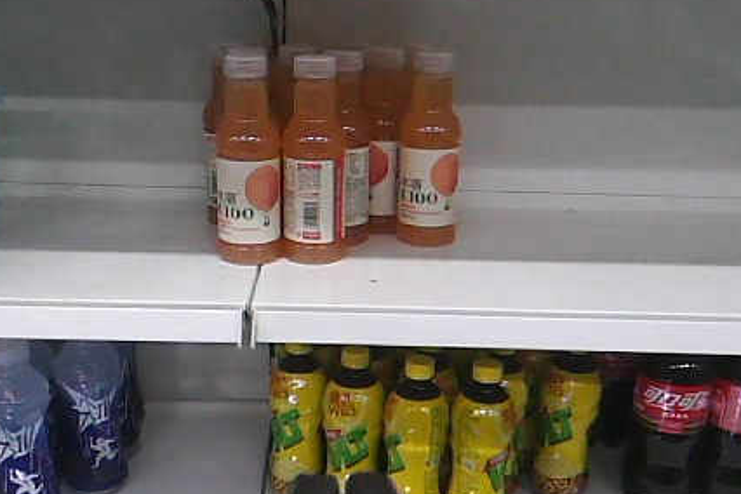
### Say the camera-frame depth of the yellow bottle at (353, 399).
Approx. 0.900m.

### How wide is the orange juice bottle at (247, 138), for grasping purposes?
Approx. 0.058m.

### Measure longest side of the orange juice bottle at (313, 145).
Approx. 0.200m.

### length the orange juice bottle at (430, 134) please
Approx. 0.198m.

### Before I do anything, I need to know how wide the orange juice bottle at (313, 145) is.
Approx. 0.057m.

